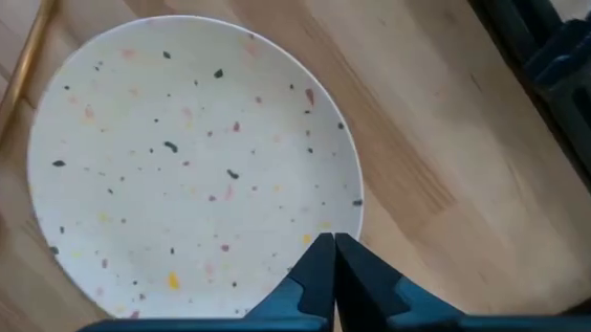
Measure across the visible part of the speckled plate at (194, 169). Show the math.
True size ~ 19.4 cm
Edge pixels: (55, 255), (313, 77)
Size in the image = sqrt((313 - 55)**2 + (255 - 77)**2) = 313 px
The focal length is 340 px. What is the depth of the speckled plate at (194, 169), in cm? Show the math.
Depth = focal length * true size / size in the image = 340 * 19.4 / 313 = 21.1 cm
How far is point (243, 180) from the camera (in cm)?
20.4
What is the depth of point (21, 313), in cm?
24.5
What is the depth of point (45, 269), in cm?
23.3
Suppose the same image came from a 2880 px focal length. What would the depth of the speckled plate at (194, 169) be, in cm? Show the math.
Depth = focal length * true size / size in the image = 2880 * 19.4 / 313 = 178.5 cm
